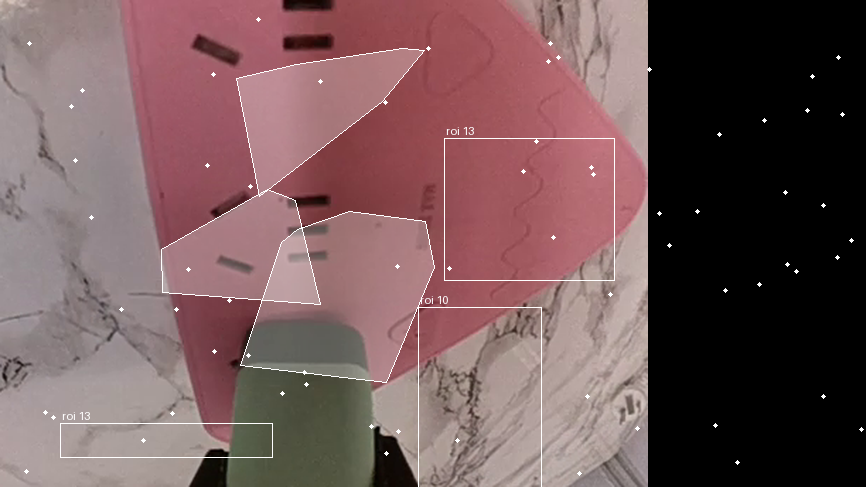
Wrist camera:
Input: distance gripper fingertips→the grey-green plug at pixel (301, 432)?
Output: 24 mm
